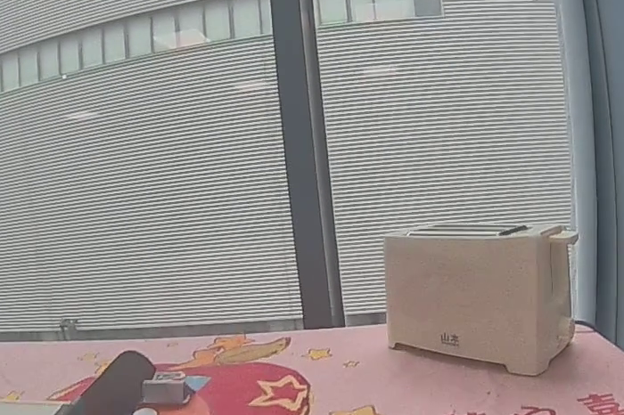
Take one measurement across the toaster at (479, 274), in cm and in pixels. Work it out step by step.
True size ~ 16.4 cm
Opposite edges: (479, 360), (480, 224)
Size in pixels = sqrt((480 - 479)**2 + (360 - 224)**2) = 136 px
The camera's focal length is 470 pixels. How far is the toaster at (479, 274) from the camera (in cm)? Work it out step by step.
Distance = focal length * true size / size in pixels = 470 * 16.4 / 136 = 56.7 cm
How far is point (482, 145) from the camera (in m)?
1.014
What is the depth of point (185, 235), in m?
1.138
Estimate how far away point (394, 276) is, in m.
0.618
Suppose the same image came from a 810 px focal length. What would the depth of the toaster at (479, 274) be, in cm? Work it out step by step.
Distance = focal length * true size / size in pixels = 810 * 16.4 / 136 = 97.7 cm
